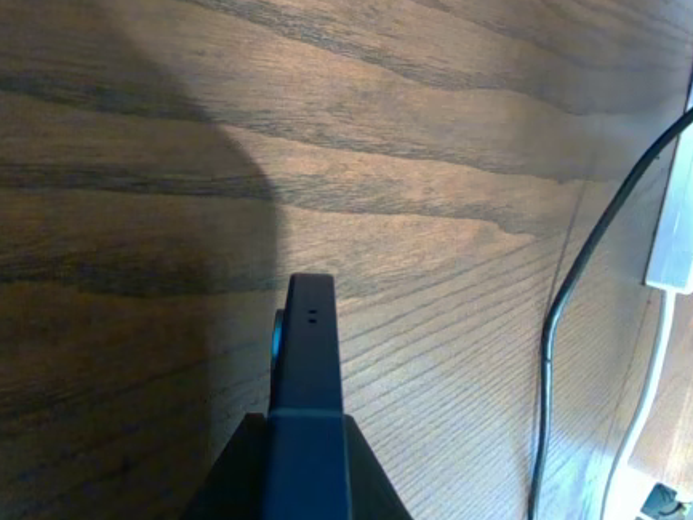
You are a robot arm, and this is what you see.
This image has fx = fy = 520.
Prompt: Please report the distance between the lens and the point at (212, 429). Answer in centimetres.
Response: 10.2 centimetres.

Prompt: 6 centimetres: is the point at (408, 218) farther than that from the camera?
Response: Yes.

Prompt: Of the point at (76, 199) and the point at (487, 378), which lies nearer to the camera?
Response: The point at (76, 199).

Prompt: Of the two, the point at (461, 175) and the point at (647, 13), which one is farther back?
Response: The point at (647, 13).

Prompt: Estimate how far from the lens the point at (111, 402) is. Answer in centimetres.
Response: 8.3 centimetres.

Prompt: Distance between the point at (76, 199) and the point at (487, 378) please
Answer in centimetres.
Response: 17.0 centimetres.

